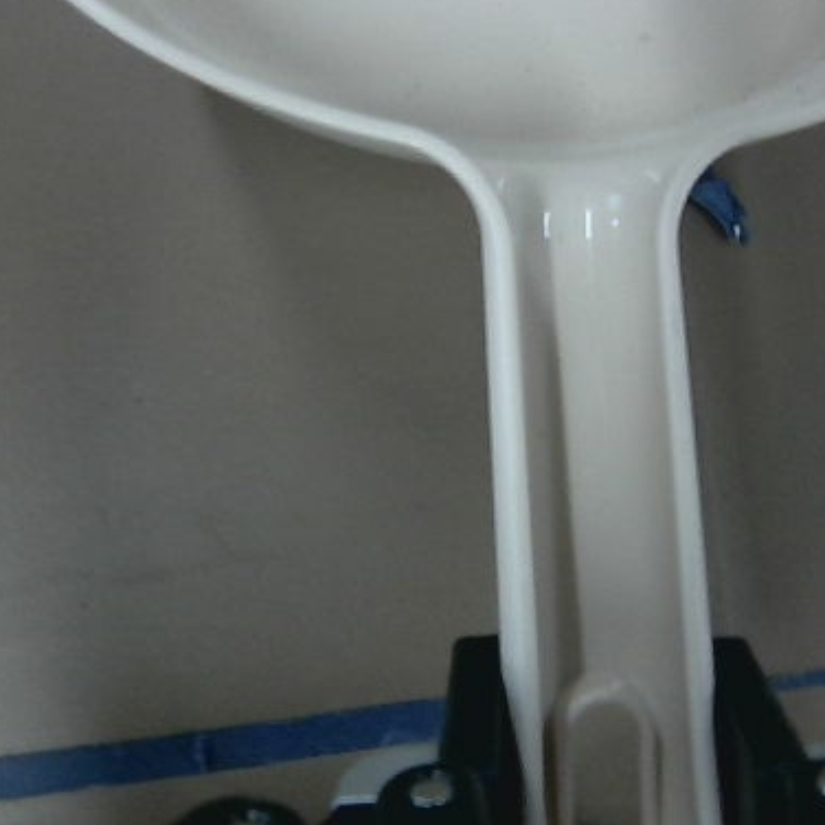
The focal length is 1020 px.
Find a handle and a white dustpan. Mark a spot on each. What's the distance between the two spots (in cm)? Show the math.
Handle: pixel (600, 556), depth ≈ 14.9 cm
White dustpan: pixel (551, 5), depth ≈ 22.4 cm
Difference in the image plane ≈ 10.6 cm
Depth difference = 22.4 − 14.9 = 7.5 cm
Distance = √(difference in the image plane² + depth difference²) = √(10.6² + 7.5²) = 13.0 cm
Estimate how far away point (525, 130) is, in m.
0.218
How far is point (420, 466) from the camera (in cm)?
24.7
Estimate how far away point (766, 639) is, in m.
0.251
